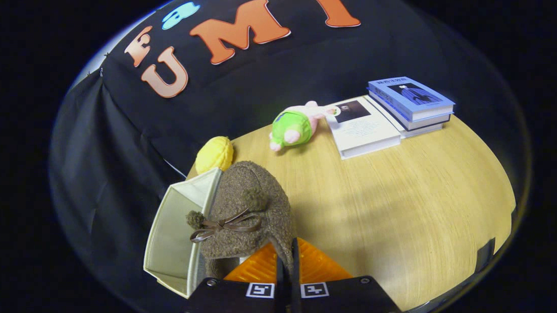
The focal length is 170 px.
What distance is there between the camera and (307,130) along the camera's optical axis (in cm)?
44.3

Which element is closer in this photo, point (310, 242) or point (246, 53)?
point (310, 242)

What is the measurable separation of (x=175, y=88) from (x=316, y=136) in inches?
29.03

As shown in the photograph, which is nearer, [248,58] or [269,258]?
[269,258]

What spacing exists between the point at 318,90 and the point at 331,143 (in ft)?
1.126

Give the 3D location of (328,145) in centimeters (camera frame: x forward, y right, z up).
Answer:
(44.5, 13.9, 3.7)

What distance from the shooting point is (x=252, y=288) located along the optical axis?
0.179 ft

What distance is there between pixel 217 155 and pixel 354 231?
1.559 ft

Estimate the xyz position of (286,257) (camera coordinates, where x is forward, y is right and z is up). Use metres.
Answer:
(0.097, 0.004, -0.082)

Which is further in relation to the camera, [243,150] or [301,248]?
[243,150]

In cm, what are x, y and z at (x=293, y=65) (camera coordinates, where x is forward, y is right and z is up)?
(58.0, 5.2, 42.8)

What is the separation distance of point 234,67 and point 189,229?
0.692 metres

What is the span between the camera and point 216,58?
55.9 centimetres

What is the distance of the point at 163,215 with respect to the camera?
285mm

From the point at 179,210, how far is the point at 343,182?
1.289ft

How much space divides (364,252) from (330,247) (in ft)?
0.213

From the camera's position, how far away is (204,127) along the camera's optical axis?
80.9 cm

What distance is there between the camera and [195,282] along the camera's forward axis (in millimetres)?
123

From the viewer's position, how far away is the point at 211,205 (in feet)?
0.721

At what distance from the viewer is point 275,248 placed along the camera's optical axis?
0.106 meters

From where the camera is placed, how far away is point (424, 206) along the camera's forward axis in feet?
0.666

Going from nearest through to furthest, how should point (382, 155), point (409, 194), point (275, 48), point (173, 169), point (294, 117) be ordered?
point (409, 194), point (382, 155), point (294, 117), point (275, 48), point (173, 169)

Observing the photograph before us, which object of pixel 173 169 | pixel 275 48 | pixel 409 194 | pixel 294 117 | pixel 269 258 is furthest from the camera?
pixel 173 169
